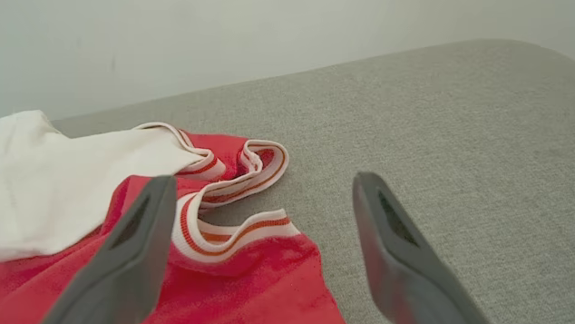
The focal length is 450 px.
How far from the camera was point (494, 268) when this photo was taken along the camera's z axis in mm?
207

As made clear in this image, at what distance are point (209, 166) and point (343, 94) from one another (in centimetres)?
17.7

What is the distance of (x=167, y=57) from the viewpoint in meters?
0.59

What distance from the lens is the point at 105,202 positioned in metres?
0.24

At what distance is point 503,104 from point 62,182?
0.30 m

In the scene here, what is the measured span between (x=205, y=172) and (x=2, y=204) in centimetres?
10.9

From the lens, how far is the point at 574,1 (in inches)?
24.16

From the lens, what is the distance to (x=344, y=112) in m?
0.35

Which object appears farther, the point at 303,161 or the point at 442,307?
the point at 303,161

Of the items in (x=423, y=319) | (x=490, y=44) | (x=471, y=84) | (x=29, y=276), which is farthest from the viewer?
(x=490, y=44)

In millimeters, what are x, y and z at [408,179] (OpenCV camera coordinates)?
(72, 10, 266)

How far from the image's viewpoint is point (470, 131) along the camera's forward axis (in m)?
0.30

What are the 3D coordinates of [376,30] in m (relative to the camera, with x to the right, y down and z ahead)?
(0.120, -0.177, 0.606)

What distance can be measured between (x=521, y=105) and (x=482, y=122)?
0.04 m

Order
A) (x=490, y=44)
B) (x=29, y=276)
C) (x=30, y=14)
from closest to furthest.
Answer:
(x=29, y=276)
(x=490, y=44)
(x=30, y=14)

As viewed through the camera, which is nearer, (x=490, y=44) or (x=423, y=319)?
(x=423, y=319)

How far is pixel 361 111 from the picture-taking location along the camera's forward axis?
0.35m

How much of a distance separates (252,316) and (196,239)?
0.147ft

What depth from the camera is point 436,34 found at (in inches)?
24.25

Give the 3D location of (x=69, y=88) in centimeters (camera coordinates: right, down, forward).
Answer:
(-29.5, -9.9, 59.7)

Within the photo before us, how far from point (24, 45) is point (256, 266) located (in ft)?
1.71

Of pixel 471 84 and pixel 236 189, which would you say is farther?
pixel 471 84

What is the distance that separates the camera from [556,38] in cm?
63.6
